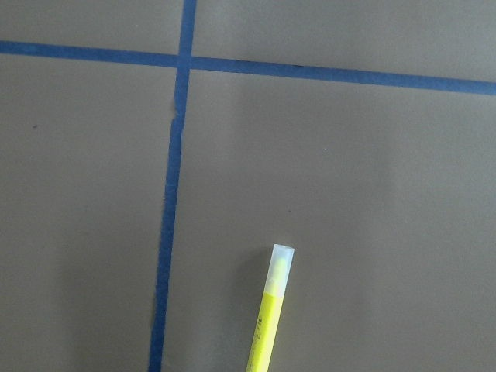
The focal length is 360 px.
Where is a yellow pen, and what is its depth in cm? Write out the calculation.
Location: (266, 328)
Endpoints: (260, 307), (280, 312)
Span in the image = √((280 − 260)² + (312 − 307)²) = 21 px
Physical span ≈ 1.5 cm
Depth = focal length × physical span ÷ span in the image = 360 × 1.5 ÷ 21 = 25.7 cm
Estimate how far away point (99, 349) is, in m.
0.272
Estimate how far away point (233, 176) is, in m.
0.278
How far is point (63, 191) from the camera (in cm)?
27.6
